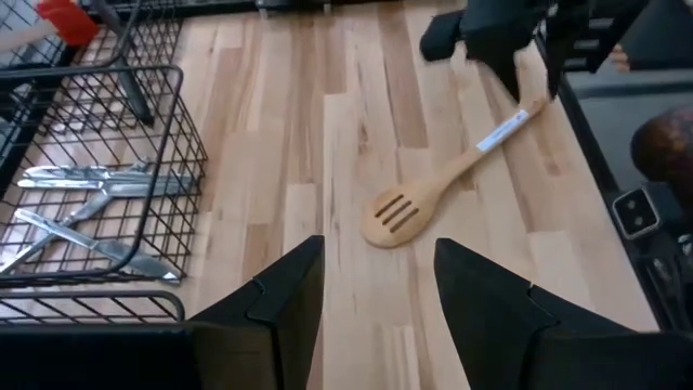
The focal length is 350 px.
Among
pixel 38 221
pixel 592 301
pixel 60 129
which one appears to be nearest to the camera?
pixel 592 301

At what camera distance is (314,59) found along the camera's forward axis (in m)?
0.53

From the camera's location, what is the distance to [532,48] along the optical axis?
517 millimetres

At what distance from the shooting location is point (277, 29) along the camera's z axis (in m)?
0.57

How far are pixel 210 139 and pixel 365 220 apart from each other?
24.1 cm

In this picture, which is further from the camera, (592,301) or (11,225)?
(11,225)

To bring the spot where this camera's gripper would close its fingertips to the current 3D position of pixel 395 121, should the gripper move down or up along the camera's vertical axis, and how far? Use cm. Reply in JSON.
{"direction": "up", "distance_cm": 12.0}

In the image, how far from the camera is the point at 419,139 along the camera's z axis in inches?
17.71

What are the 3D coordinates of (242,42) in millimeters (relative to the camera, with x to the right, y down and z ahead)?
(-172, -249, 559)

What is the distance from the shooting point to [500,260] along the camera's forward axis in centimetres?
36.9

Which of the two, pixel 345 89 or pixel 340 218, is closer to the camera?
pixel 340 218

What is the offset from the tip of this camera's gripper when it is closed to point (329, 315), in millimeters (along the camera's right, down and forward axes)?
(-30, 100, 245)

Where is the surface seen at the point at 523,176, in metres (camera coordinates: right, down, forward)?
(0.207, -0.026, 0.415)

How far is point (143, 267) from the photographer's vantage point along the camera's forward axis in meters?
0.38

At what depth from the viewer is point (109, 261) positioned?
392 millimetres

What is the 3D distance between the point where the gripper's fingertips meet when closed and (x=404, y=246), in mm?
280

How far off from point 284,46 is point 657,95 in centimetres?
177.9

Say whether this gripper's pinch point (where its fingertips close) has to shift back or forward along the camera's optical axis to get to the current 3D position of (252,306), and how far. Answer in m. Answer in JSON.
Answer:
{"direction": "back", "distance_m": 0.045}

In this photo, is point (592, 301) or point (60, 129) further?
point (60, 129)

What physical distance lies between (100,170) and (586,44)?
2.755 feet

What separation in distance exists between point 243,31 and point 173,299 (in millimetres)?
478

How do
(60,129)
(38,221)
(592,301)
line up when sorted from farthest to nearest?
1. (60,129)
2. (38,221)
3. (592,301)

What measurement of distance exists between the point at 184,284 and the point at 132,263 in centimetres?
6.6

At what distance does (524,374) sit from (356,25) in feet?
1.93

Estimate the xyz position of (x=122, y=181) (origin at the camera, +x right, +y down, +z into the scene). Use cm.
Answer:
(-28.1, -2.0, 43.2)

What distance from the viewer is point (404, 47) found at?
1.749 feet

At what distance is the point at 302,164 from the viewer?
0.44 meters
